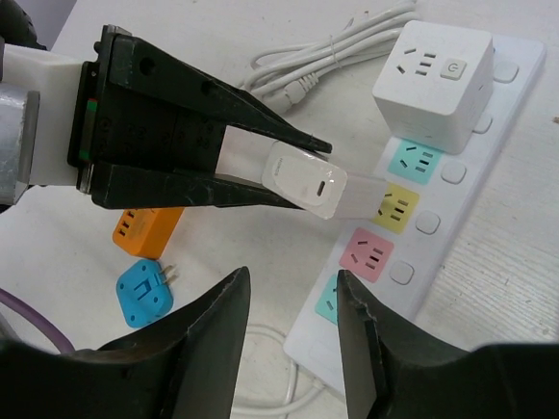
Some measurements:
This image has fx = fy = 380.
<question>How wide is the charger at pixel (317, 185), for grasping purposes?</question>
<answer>29 mm.</answer>
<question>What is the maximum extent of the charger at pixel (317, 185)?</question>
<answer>74 mm.</answer>
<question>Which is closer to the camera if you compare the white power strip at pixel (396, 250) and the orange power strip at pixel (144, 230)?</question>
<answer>The white power strip.</answer>
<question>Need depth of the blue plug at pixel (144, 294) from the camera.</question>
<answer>398 mm.</answer>
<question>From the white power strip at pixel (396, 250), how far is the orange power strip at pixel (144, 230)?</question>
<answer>264 mm.</answer>
